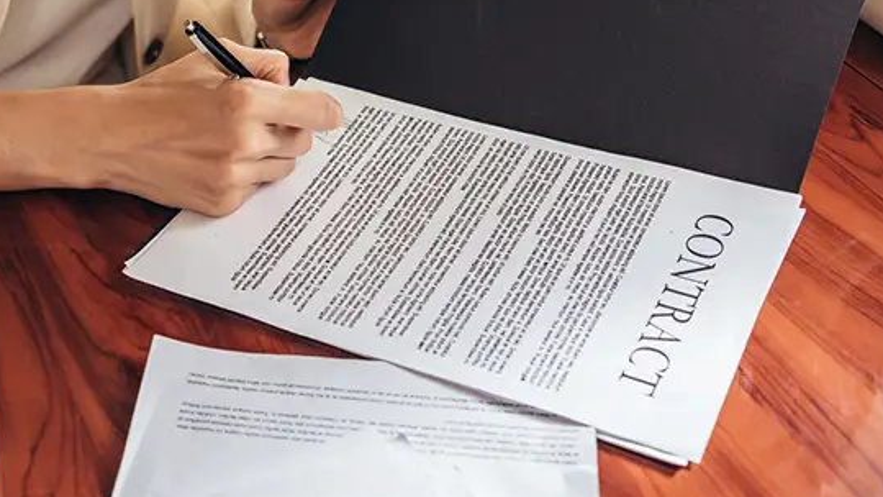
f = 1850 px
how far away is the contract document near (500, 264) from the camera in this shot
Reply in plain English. 0.973 m, roughly.
